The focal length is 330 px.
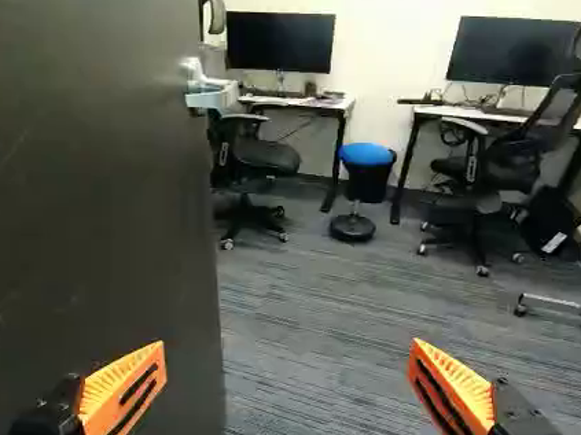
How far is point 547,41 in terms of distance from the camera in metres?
2.20

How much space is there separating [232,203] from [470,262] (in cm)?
175.4

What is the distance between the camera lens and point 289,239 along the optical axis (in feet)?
7.25

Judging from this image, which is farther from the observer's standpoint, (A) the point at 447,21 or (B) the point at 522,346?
(A) the point at 447,21

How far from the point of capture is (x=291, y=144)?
3.14 metres

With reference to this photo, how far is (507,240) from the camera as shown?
2377mm

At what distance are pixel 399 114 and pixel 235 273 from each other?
6.256ft

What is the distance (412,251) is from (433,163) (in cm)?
56.3

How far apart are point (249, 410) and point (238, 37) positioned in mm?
2641

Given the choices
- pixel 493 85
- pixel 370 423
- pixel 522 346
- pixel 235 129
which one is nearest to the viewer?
pixel 370 423

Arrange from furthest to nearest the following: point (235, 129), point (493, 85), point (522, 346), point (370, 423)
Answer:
1. point (493, 85)
2. point (235, 129)
3. point (522, 346)
4. point (370, 423)

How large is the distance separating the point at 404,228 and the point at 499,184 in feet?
2.32

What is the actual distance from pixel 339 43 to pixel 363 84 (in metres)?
0.34

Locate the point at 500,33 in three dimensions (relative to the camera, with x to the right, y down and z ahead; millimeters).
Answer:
(1280, -1103, 2242)

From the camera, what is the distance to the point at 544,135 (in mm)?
1729

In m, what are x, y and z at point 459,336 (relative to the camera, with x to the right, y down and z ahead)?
(0.777, 0.547, 1.448)

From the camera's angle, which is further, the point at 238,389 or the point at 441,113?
the point at 441,113

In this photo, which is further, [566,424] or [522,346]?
[522,346]

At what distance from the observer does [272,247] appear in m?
2.10

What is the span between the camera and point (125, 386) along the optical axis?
5.24 inches

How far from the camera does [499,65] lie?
232.0 cm

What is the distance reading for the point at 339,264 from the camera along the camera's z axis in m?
1.96

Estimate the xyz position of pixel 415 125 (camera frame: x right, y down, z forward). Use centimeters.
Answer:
(91.2, -65.6, 257.9)
